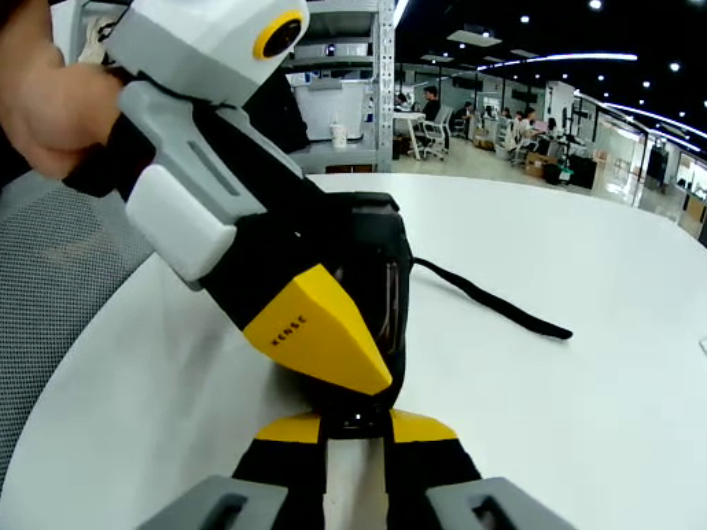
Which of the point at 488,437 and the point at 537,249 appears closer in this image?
the point at 488,437

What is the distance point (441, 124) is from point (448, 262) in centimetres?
410.0

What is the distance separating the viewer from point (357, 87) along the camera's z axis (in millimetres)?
963

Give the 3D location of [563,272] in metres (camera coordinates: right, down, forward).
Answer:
(0.201, 0.005, 0.227)

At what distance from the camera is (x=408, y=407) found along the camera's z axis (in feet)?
0.420

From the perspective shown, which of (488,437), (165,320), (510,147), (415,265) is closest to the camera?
(488,437)

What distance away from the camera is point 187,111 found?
0.082 m

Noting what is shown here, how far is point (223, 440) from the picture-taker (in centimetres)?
11.0

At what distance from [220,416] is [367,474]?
7.7cm

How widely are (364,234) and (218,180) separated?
0.177ft

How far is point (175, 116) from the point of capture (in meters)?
0.074

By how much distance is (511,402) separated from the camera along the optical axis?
0.123 metres

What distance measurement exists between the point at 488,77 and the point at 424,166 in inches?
129.51

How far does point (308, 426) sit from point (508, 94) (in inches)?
256.21

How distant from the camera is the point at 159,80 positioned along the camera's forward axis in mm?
65

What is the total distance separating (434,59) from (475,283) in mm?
6108

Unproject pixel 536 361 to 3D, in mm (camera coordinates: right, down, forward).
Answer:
(110, 58, 144)

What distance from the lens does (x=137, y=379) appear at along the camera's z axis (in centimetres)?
13.3

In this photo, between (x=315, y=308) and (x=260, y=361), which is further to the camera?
(x=260, y=361)

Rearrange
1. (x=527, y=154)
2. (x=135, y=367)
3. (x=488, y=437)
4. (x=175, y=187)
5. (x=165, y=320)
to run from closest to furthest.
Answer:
(x=175, y=187) → (x=488, y=437) → (x=135, y=367) → (x=165, y=320) → (x=527, y=154)

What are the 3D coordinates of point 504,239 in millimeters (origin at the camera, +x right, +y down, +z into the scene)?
(160, -28, 280)

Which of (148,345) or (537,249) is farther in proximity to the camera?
(537,249)

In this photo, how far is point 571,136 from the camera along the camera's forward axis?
11.355 feet
